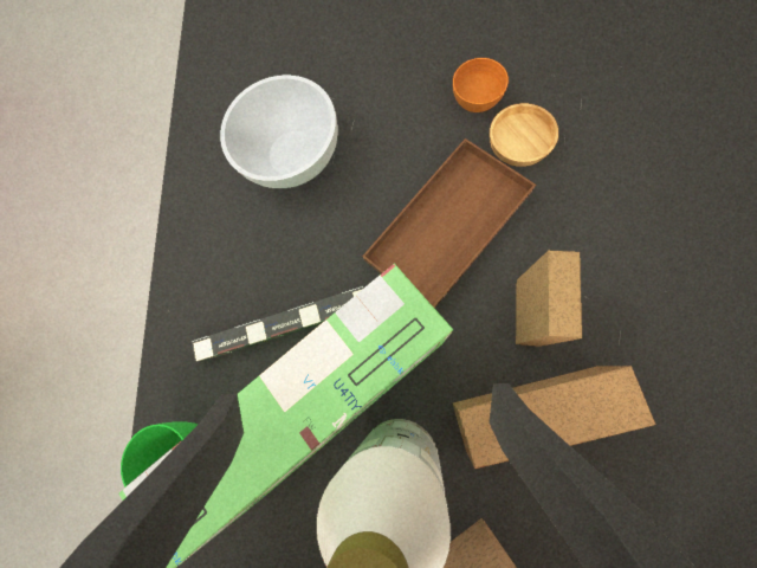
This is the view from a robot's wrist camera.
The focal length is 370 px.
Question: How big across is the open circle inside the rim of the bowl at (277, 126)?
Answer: around 10.0 centimetres

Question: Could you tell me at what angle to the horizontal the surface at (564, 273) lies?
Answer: around 0 deg

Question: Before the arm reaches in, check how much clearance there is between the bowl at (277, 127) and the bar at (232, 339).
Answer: around 10.7 centimetres

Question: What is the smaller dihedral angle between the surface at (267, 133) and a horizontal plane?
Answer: around 39 deg

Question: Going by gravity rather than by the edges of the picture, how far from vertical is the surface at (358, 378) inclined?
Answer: around 90 deg

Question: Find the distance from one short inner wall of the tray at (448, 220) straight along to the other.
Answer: around 14.3 centimetres

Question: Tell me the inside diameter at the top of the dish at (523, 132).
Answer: around 5.6 centimetres

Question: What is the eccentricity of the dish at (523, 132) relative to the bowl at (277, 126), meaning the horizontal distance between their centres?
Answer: around 22.3 centimetres

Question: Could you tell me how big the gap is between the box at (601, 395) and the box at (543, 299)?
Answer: around 2.6 centimetres

